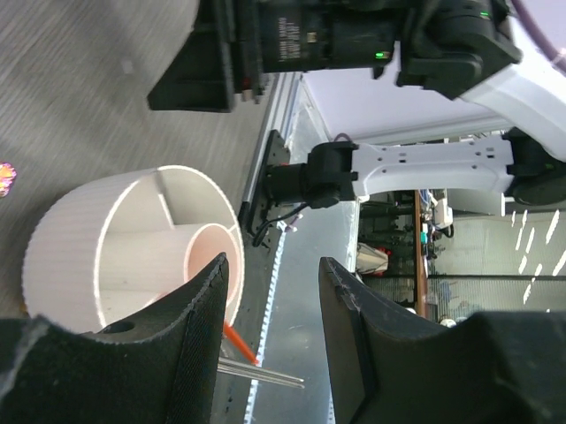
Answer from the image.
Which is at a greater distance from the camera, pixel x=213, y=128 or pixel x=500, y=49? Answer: Pixel x=213, y=128.
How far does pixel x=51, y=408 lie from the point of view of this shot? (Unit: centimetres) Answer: 3.5 centimeters.
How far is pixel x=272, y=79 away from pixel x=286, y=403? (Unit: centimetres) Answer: 56.2 centimeters.
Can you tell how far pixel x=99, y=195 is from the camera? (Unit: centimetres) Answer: 21.7 centimeters.
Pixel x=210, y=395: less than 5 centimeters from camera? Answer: No.
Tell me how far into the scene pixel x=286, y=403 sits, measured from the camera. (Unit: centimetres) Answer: 57.6 centimeters.
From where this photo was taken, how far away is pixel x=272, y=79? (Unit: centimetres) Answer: 62.3 centimeters.
